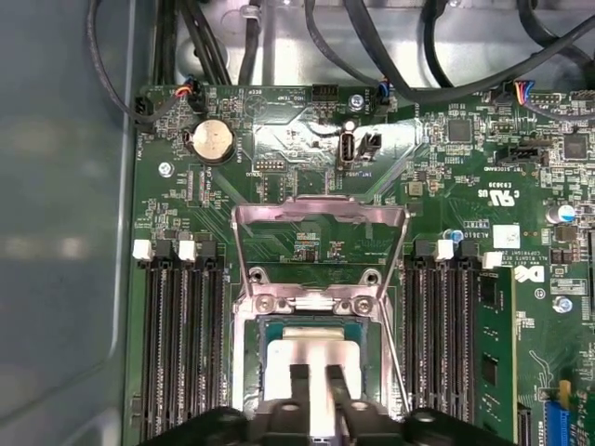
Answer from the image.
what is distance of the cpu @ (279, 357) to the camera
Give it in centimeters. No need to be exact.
Roughly 17 cm.

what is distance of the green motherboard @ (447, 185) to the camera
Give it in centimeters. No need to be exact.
Roughly 18 cm.

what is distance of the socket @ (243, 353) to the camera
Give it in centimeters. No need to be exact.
Roughly 18 cm.

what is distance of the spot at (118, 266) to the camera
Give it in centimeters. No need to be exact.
Roughly 17 cm.

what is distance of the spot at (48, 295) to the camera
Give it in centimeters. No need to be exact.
Roughly 13 cm.

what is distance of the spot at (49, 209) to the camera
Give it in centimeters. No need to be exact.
Roughly 13 cm.

